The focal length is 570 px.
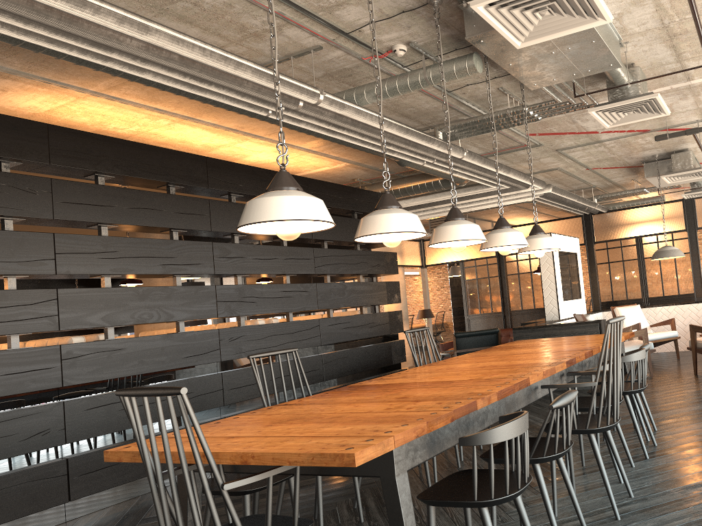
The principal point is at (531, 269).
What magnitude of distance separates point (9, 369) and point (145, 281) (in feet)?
12.7

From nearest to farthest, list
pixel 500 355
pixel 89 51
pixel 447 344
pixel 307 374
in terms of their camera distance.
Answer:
pixel 89 51 → pixel 500 355 → pixel 307 374 → pixel 447 344

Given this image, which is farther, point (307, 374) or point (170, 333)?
point (307, 374)

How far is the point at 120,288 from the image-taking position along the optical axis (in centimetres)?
431

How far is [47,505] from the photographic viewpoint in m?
3.73

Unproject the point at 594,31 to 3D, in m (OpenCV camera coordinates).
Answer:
(0.40, -1.54, 3.70)

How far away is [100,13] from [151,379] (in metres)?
2.91

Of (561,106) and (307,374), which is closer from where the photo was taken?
(561,106)

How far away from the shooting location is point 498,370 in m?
3.28

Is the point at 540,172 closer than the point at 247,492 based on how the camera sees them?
No

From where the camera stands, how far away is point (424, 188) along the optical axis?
7.66 m

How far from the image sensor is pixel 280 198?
6.92ft

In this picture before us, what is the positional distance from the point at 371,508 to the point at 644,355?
2073 mm

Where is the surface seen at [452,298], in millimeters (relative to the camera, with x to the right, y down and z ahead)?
(-2517, 934, 18020)

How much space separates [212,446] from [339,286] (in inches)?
184

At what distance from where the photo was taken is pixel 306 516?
347 centimetres

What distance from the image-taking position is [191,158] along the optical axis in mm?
4966

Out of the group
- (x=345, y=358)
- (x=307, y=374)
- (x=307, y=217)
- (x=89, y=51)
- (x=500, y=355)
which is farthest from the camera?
(x=345, y=358)

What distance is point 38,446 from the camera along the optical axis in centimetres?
372

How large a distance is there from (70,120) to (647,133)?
19.4 feet

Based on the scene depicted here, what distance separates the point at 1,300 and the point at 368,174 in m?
4.62

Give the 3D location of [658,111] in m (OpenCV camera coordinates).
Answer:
(1.12, -1.40, 5.06)

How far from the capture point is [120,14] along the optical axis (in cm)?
276
